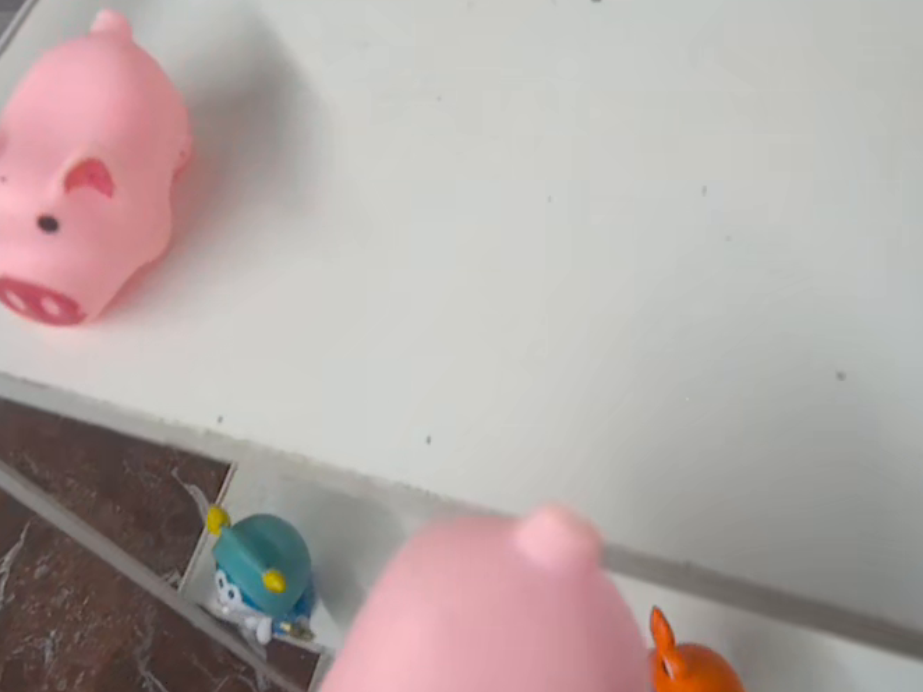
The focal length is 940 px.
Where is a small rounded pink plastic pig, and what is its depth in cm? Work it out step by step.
Position in the image: (88, 149)
Edge pixels: (14, 89), (139, 270)
Span in the image = √((139 - 14)² + (270 - 89)²) = 220 px
Physical span ≈ 3.5 cm
Distance = focal length · physical span / span in the image = 940 · 3.5 / 220 = 15.0 cm
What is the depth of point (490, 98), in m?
0.170
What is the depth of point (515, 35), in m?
0.177
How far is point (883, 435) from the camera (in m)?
0.126
